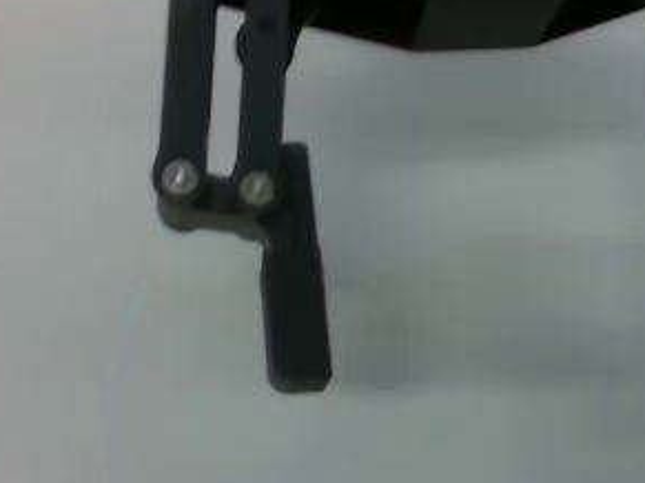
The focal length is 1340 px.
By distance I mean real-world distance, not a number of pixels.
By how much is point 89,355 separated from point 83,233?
0.035m

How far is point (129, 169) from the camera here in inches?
12.13

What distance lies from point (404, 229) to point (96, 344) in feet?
0.227

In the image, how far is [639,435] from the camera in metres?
0.248

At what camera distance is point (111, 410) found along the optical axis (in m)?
0.258

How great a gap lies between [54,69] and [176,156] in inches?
7.12

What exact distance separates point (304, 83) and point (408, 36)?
0.510 ft

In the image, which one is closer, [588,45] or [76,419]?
[76,419]

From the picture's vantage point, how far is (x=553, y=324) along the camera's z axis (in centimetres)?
26.8

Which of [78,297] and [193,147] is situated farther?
[78,297]

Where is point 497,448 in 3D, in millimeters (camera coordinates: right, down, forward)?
(33, 39, 247)

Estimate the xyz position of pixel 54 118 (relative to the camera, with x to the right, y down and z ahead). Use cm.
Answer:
(-6.1, -2.8, 32.1)

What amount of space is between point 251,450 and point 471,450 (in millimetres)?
41

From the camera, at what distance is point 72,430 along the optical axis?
0.256 metres

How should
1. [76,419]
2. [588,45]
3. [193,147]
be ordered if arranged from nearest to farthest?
[193,147] → [76,419] → [588,45]

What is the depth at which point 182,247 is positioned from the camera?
290 mm

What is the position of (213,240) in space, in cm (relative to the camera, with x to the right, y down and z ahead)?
(-2.3, 0.0, 29.0)

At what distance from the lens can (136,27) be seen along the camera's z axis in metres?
0.345

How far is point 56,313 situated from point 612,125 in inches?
5.21

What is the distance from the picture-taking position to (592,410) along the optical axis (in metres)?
0.252

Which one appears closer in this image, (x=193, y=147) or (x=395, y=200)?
(x=193, y=147)

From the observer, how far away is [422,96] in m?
0.322

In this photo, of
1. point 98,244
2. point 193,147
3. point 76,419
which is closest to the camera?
point 193,147
